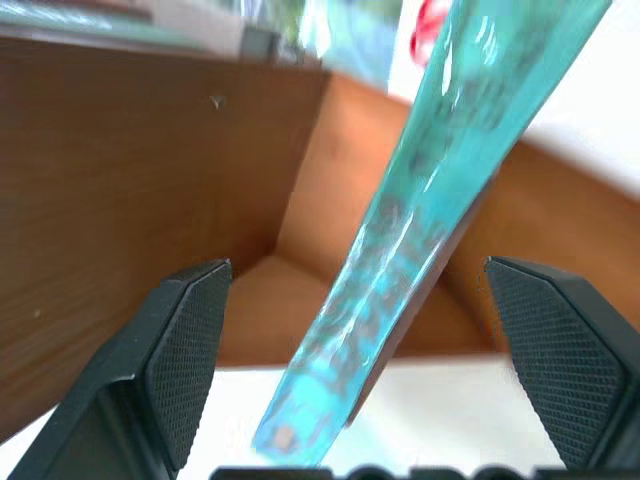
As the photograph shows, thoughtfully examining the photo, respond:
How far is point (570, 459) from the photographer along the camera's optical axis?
7.3 cm

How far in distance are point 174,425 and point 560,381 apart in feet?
0.240

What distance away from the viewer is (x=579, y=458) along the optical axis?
7.0cm

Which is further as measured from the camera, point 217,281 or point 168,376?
point 217,281

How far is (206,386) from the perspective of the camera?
8.8cm

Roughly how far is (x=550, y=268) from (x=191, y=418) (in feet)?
0.272

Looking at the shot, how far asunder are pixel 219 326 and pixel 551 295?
74mm

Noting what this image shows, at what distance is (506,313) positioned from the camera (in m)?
0.098

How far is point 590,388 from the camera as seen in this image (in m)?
0.068

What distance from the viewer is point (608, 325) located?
6.8cm

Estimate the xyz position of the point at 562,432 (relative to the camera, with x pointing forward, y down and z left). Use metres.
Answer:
(0.075, 0.037, -0.047)

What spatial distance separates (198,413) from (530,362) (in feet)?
0.239

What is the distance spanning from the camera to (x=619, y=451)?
0.209 ft

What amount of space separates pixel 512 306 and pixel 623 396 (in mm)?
35

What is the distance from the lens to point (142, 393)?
0.201ft

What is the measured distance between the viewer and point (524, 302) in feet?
0.292

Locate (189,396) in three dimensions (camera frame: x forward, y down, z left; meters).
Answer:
(0.077, 0.030, 0.025)

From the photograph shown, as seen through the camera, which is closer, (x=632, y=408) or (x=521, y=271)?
(x=632, y=408)

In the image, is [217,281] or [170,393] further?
[217,281]

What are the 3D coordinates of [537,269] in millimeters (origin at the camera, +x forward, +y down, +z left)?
(88, 6, -49)

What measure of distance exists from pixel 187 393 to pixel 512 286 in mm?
77
